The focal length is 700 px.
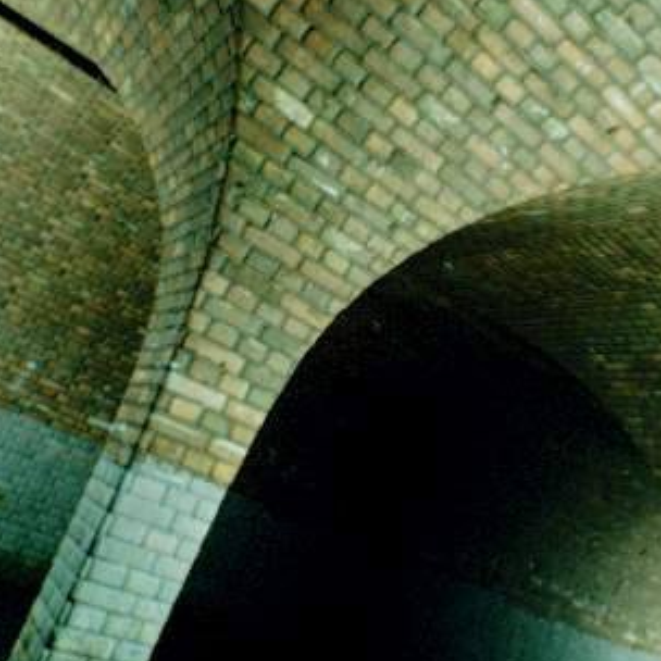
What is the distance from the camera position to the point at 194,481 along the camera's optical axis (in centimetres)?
315

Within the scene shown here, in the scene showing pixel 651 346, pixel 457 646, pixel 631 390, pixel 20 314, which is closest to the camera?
pixel 651 346

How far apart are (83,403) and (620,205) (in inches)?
232

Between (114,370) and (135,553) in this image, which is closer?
(135,553)

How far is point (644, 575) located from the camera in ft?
39.8

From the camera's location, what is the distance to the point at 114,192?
691 centimetres

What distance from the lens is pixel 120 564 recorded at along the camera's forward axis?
2.99 metres

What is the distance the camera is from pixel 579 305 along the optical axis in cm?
587

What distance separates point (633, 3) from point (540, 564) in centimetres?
999

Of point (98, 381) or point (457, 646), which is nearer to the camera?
point (98, 381)

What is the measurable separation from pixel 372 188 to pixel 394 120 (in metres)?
0.32

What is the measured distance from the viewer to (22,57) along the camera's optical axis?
541 cm

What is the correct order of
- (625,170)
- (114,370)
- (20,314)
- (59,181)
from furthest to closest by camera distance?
(114,370)
(20,314)
(59,181)
(625,170)

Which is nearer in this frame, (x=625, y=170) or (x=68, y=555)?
(x=68, y=555)

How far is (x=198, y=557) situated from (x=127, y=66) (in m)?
6.06

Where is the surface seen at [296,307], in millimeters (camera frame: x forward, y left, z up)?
(3322, 152, 109)

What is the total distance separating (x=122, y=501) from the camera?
2999 mm

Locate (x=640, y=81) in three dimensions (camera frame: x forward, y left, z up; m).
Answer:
(3.01, -1.38, 1.11)

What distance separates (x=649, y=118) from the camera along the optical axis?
3147 millimetres

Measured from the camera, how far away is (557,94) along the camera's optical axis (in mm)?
3079

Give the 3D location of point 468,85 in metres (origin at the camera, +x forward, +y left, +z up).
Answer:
(3.04, -0.62, 1.08)

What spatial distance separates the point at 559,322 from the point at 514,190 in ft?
10.4

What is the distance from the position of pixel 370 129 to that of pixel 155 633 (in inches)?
94.5
